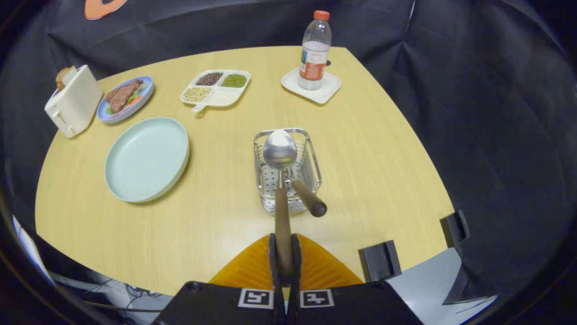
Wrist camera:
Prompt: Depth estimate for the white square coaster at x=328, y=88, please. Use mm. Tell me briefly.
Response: It's about 483 millimetres away.

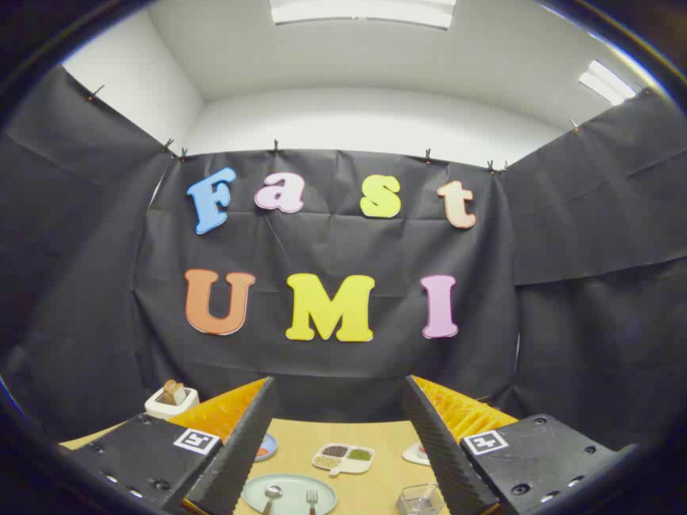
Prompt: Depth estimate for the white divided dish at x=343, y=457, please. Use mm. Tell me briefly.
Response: It's about 512 millimetres away.

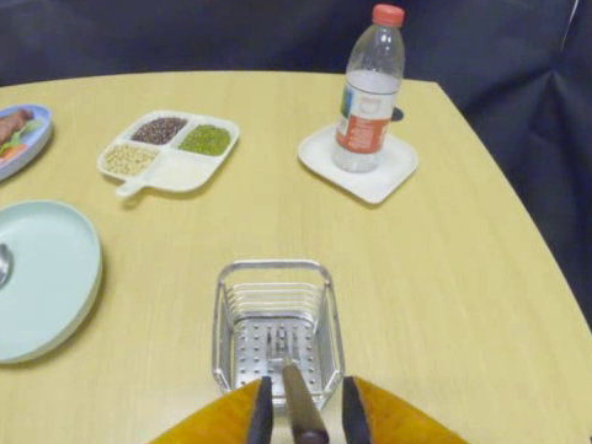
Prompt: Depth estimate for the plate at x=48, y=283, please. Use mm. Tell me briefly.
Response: It's about 340 millimetres away.

